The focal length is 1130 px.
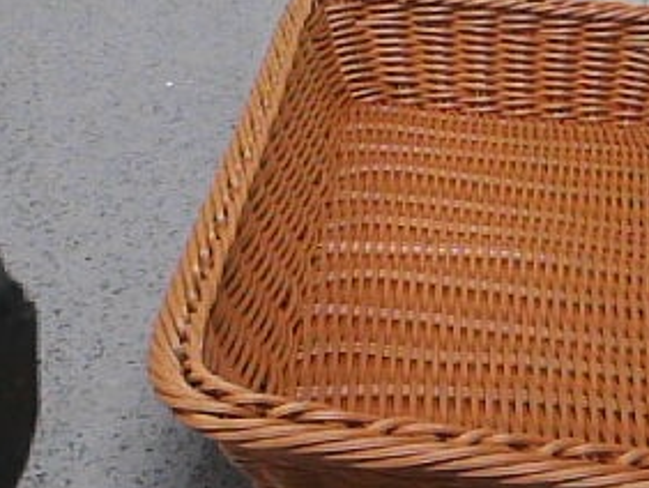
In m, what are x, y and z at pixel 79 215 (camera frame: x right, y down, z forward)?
(-0.108, -0.013, 0.509)

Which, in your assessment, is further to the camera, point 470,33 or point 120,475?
point 470,33

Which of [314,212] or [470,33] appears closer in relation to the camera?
[314,212]

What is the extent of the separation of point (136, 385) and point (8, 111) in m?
0.224

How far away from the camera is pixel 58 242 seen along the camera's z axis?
492 mm

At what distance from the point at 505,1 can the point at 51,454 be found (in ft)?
1.063

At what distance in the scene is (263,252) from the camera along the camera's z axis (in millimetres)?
425

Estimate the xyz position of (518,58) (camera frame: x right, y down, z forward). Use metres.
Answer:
(0.102, -0.097, 0.582)

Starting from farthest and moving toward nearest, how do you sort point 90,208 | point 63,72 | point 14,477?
point 63,72 → point 90,208 → point 14,477

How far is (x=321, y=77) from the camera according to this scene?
55.8cm

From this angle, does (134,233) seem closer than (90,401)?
No

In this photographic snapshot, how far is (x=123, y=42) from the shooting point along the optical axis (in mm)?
662

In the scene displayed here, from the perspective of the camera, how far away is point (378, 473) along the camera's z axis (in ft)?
1.023

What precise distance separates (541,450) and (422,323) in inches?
5.37

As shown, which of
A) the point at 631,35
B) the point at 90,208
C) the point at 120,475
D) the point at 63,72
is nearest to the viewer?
the point at 120,475

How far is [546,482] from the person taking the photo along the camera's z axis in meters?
0.303

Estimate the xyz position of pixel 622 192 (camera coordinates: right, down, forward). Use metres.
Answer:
(0.142, -0.024, 0.531)

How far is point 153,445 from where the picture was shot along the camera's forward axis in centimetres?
39.8

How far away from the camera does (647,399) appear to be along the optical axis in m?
0.412

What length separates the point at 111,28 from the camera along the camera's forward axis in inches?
26.79

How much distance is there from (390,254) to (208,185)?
0.345ft

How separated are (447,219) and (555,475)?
0.697 feet

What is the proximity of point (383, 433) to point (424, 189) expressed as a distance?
0.228 meters
